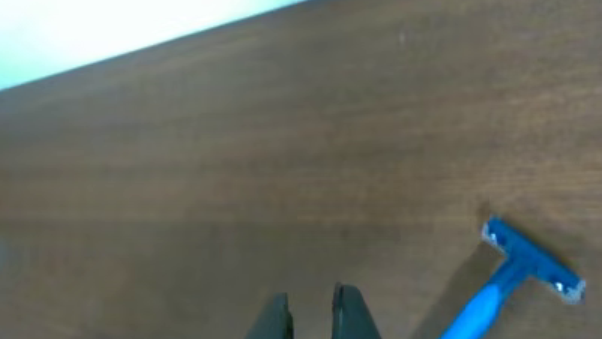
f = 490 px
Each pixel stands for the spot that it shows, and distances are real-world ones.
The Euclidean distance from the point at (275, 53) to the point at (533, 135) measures 0.17 metres.
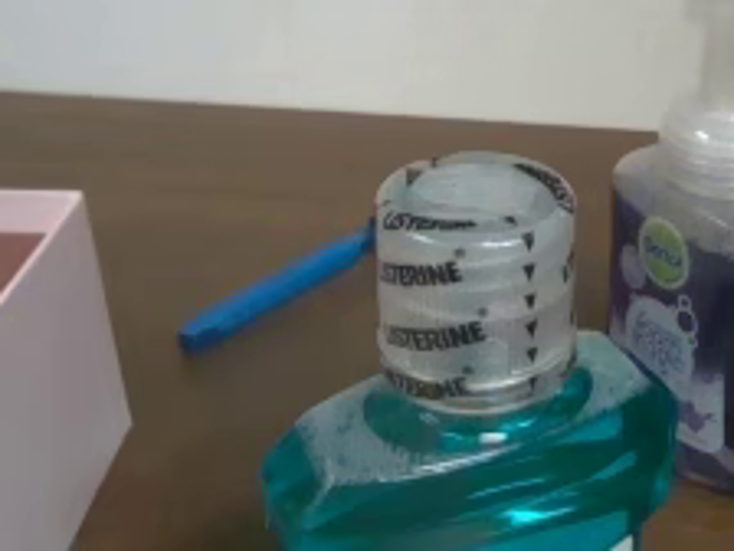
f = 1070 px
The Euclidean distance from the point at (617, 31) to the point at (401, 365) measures 0.45 metres.
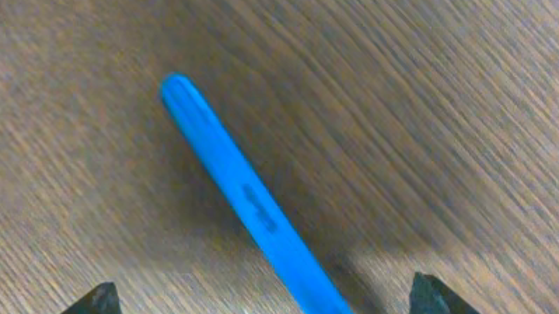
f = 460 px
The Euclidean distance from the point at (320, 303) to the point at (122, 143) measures 0.07 metres.
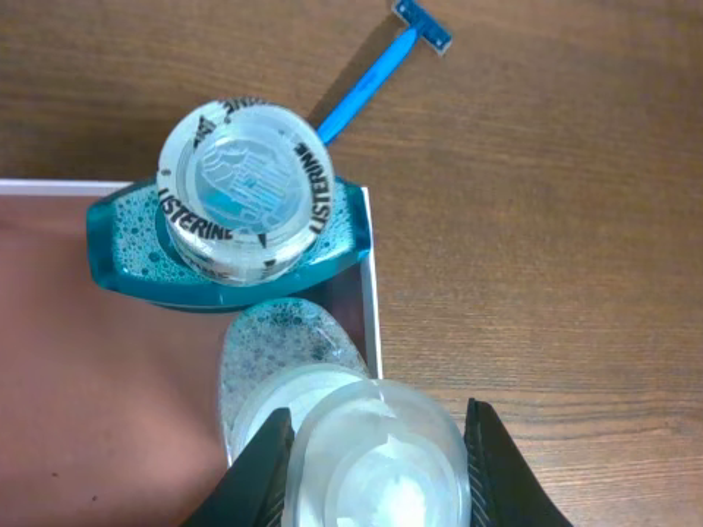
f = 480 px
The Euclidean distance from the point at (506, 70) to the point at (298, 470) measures 0.31 metres.
